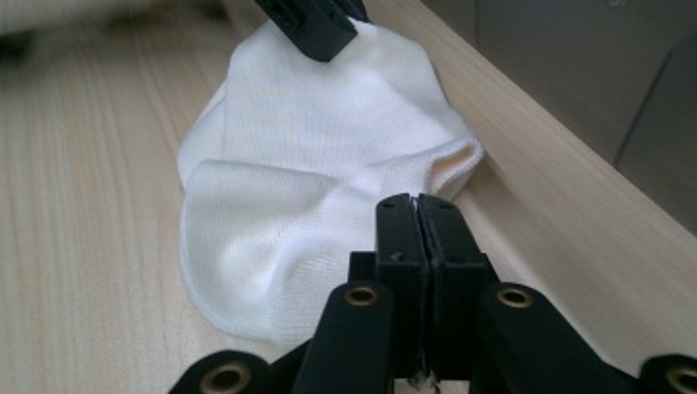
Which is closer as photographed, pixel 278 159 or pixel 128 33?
pixel 278 159

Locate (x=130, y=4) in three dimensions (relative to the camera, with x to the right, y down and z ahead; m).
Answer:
(-0.131, -0.116, 0.259)

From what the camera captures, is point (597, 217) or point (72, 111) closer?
point (597, 217)

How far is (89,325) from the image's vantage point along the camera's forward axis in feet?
0.48

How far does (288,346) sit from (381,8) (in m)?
0.17

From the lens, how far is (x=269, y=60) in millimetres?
173

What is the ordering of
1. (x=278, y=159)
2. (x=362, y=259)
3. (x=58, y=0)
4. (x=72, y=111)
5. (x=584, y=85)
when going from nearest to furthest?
(x=362, y=259) → (x=584, y=85) → (x=278, y=159) → (x=72, y=111) → (x=58, y=0)

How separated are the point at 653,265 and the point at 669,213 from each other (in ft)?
0.06

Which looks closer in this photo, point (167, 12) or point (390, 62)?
point (390, 62)

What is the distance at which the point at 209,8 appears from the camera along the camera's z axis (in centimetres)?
23.8

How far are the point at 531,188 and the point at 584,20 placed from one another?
53 mm

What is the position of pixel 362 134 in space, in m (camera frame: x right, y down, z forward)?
(0.005, -0.022, 0.151)

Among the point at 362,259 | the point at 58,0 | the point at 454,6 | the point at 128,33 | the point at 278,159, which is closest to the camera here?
the point at 362,259

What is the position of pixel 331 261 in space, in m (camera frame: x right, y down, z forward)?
(-0.004, 0.015, 0.100)

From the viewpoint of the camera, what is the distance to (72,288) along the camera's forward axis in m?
0.15

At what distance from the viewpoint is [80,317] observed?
5.80 inches

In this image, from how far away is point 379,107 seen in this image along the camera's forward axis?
0.16m

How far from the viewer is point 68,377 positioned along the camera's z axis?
0.448 feet

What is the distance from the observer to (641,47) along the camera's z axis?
0.324 feet

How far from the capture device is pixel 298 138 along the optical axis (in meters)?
0.16

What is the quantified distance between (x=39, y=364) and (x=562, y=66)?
19.4cm

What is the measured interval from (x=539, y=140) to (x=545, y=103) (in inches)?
0.59

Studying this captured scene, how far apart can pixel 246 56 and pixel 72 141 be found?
9.4 centimetres
